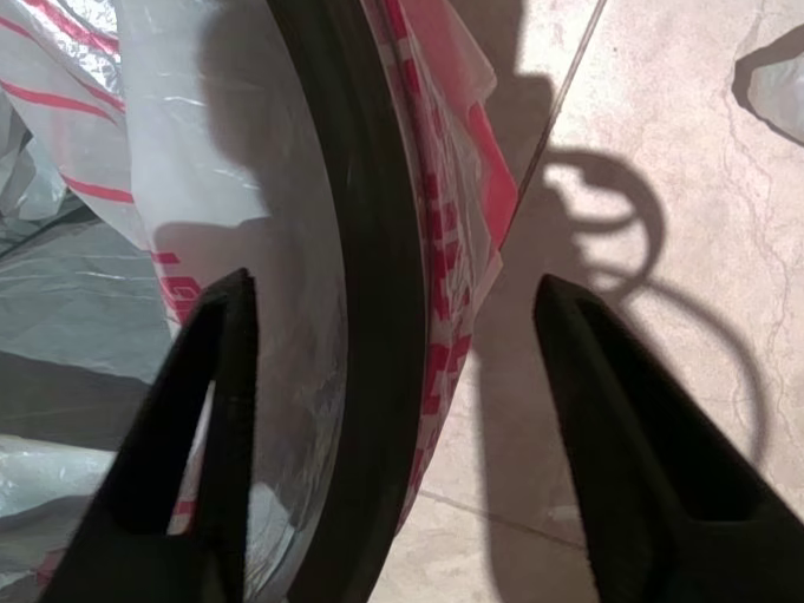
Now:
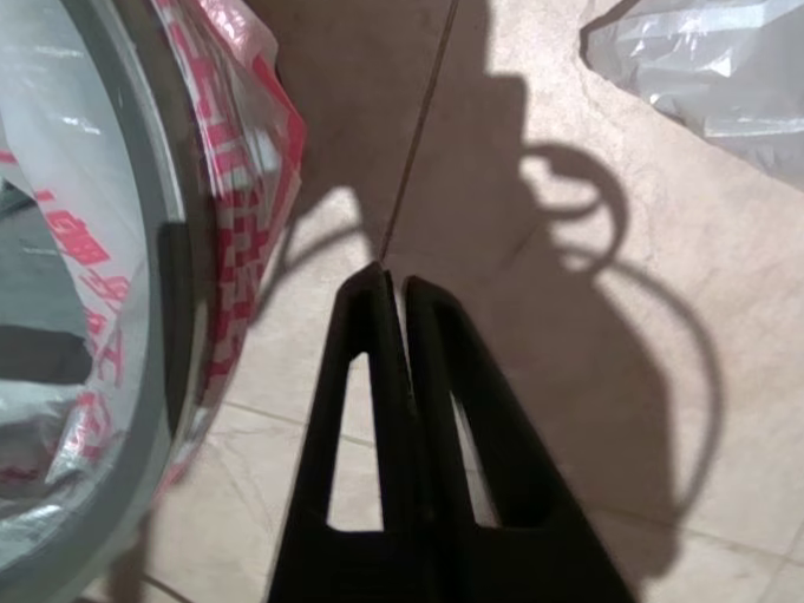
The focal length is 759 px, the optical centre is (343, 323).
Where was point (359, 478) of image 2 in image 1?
[421, 533]
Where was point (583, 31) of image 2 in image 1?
[743, 63]
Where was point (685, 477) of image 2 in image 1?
hidden
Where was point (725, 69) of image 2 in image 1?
out of view
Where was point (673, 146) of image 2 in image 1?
out of view
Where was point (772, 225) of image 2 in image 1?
out of view
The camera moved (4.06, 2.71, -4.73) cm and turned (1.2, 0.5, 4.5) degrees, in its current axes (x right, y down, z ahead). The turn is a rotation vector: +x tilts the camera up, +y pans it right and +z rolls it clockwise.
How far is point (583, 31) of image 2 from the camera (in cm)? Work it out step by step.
Same point in image 1: (743, 63)
Lens distortion: small
Without the rotation = (743, 63) rotated by (-1.2, -0.5, -4.5) degrees = (711, 52)
Disparity in x = 711 - 583 = 128 px
Pixels from centre = 711 - 343 = 368 px
Depth = (focal length · move right - pixels from centre · move ahead) / disparity = (759 · 4.06 - 368 · (-4.73)) / 128 = (3081.54 - (-1740.64)) / 128 = 4822.18 / 128 = 37.7 cm
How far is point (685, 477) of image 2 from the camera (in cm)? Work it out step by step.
Same point in image 1: hidden, so can't triangulate
Estimated depth ≈ 45.9 cm
